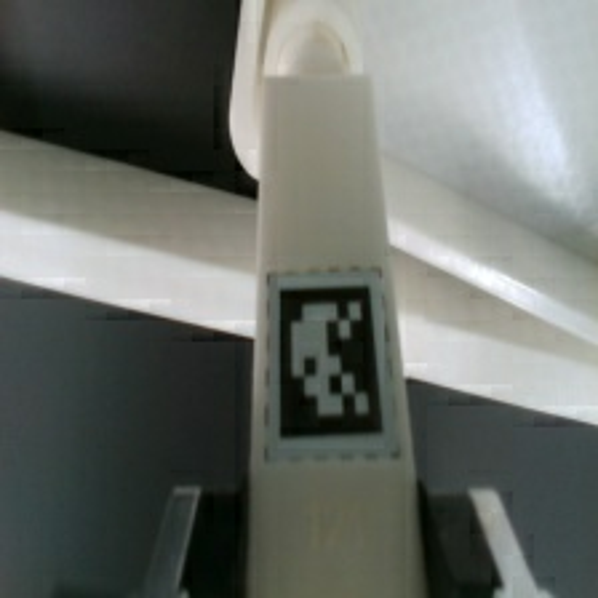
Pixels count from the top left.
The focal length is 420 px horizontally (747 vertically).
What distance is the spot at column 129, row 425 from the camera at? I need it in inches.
That's 10.2 in.
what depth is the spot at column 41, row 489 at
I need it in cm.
About 28.9 cm from the camera.
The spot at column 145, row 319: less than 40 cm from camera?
Yes
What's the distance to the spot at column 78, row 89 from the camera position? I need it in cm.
Roughly 17.7 cm.
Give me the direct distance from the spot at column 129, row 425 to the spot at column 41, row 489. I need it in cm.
Straight line: 8.4 cm.
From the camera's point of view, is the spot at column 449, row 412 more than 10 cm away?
Yes
